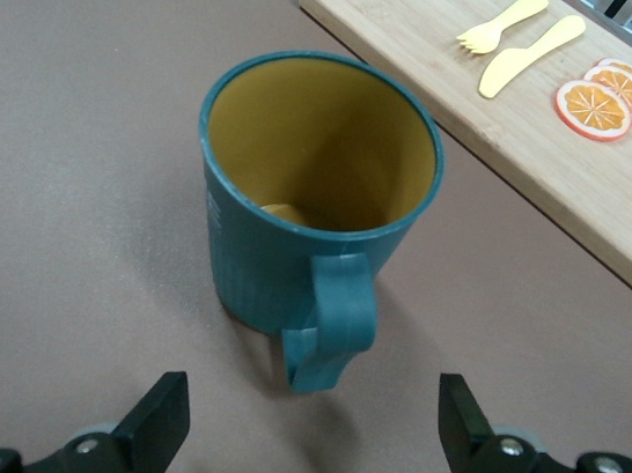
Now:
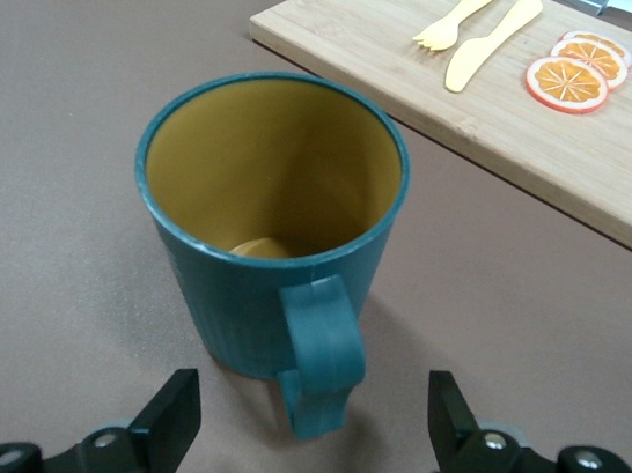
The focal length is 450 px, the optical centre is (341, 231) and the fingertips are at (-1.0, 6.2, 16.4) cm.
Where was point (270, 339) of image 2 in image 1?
[286, 299]
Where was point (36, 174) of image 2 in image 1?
[77, 102]
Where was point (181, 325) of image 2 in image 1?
[197, 271]
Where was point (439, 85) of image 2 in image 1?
[472, 88]
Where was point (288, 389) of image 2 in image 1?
[291, 347]
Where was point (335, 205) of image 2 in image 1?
[360, 187]
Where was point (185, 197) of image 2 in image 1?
[229, 154]
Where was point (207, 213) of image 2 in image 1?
[246, 171]
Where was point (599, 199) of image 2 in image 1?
[600, 226]
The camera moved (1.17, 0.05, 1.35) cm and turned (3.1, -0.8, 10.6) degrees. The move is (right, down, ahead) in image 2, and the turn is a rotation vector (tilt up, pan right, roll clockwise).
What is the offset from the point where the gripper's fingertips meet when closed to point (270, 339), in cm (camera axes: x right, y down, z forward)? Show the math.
Match in image 1: (286, 299)
Lens distortion: small
Corrected for the turn = (286, 299) rotated by (-3.1, 0.8, -10.6) degrees = (308, 332)
Parallax in x = 308 - 270 = 38 px
Pixels from centre = 308 - 341 = -33 px
Depth = (focal length * move right - pixels from centre * move ahead) / parallax = (450 * 1.17 - (-33) * 1.35) / 38 = (526.5 - (-44.55)) / 38 = 571.05 / 38 = 15.0 cm
Right of the camera = (x - centre x) * depth / focal length = (270 - 341) * 15.0 / 450 = -2.4 cm
Down from the camera = (y - centre y) * depth / focal length = (339 - 231) * 15.0 / 450 = 3.6 cm
From the fingertips = (right, down, depth) - fingertips = (-2.4, 3.6, 15.0) - (-1.0, 6.2, 16.4) = (-1.4, -2.6, -1.4) cm
Would closing now pinch that exact spot? no
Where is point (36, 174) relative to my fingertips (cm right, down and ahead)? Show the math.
Match in image 1: (77, 102)
Lens distortion: small
Corrected for the turn = (77, 102) rotated by (-3.1, 0.8, -10.6) degrees = (72, 178)
Parallax in x = 72 - 36 = 36 px
Pixels from centre = 72 - 341 = -269 px
Depth = (focal length * move right - pixels from centre * move ahead) / parallax = (450 * 1.17 - (-269) * 1.35) / 36 = (526.5 - (-363.15)) / 36 = 889.65 / 36 = 24.7 cm
Right of the camera ~ -16.9 cm
Down from the camera ~ -3.2 cm
From the fingertips = (right, down, depth) - fingertips = (-16.9, -3.2, 24.7) - (-1.0, 6.2, 16.4) = (-15.9, -9.4, 8.3) cm
Would closing now pinch that exact spot? no
